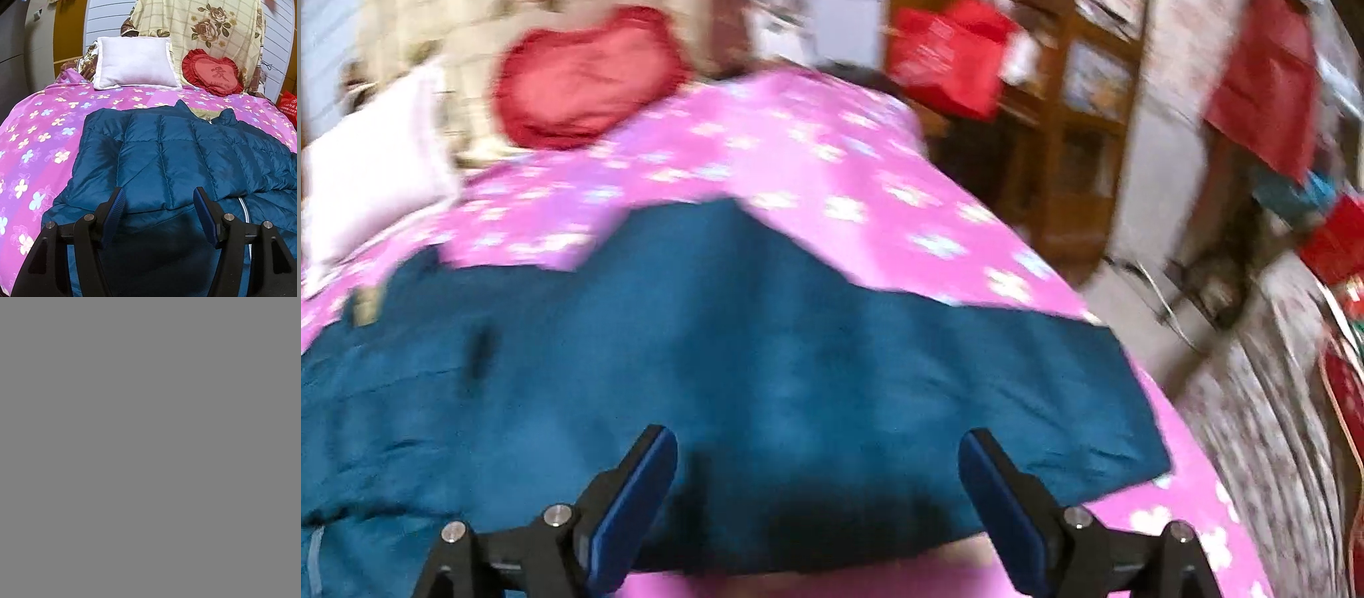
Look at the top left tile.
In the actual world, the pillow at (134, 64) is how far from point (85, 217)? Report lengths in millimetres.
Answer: 647 millimeters
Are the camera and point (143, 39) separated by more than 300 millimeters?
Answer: yes
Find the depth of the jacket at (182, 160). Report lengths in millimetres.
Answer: 187 millimeters
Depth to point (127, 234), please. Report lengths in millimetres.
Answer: 129 millimeters
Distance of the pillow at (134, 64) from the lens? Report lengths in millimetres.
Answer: 559 millimeters
